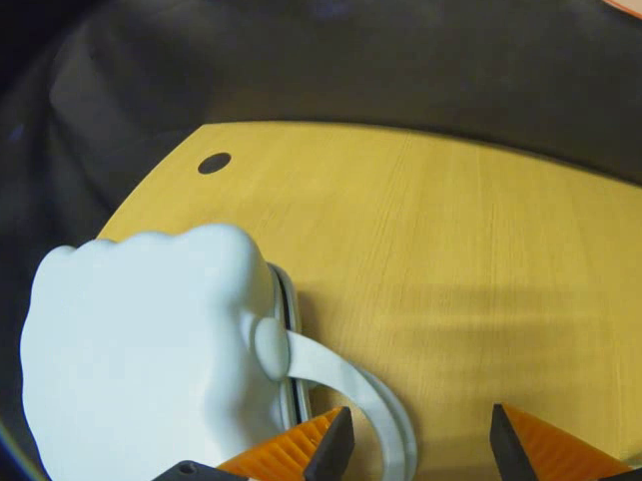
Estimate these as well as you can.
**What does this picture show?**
A pale, wavy-edged box-like object with a curved handle sits on a yellowish wooden surface in front of a dark backdrop, with two orange and black gripper fingers at the bottom edge.

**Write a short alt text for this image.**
A robot gripper's view of a pale object with a handle on a wooden tabletop.

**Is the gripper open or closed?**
The gripper is open.

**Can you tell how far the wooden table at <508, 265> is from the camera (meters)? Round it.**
roughly 0.28 metres

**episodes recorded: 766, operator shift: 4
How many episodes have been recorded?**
766 episodes have been recorded.

